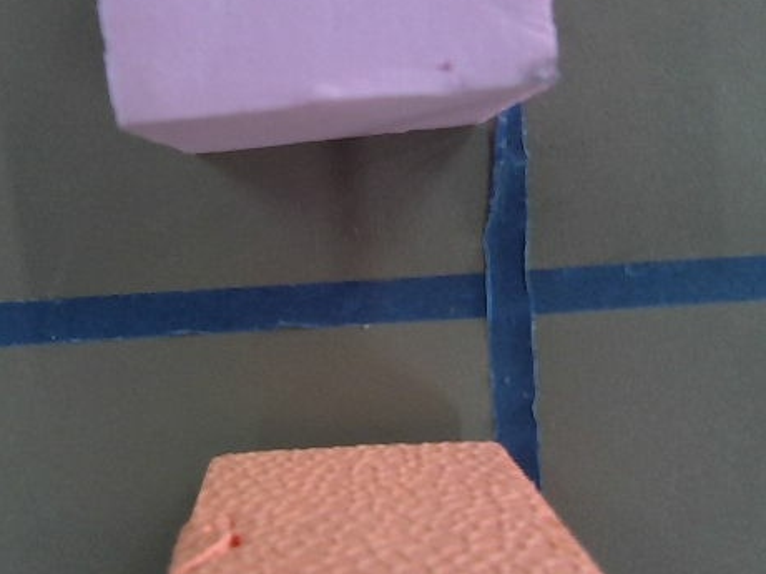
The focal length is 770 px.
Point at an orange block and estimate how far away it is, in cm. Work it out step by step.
Location: (358, 549)
Opposite edges: (176, 548), (580, 548)
Span in the image = 580 - 176 = 404 px
Actual span: about 6.0 cm
Depth = focal length * actual span / span in the image = 770 * 6.0 / 404 = 11.4 cm
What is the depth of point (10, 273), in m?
0.169
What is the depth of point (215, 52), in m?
0.107
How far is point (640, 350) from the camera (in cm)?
16.9
